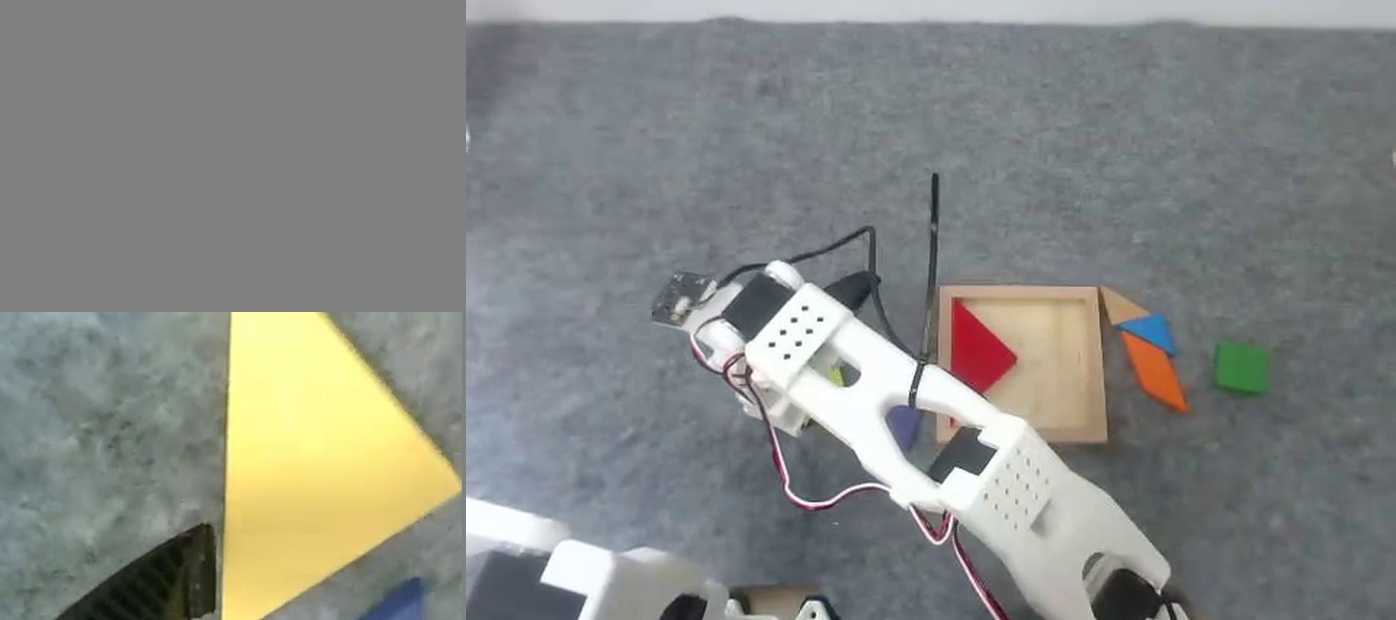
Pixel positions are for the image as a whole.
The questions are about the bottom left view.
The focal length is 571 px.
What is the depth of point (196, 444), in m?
0.127
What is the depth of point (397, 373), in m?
0.119
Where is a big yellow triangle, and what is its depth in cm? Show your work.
Location: (305, 440)
Opposite edges: (226, 429), (427, 435)
Apparent span = sqrt((427 - 226)**2 + (435 - 429)**2) = 201 px
Physical span ~ 4.2 cm
Depth = focal length * physical span / apparent span = 571 * 4.2 / 201 = 11.9 cm
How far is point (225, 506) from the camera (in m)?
0.128
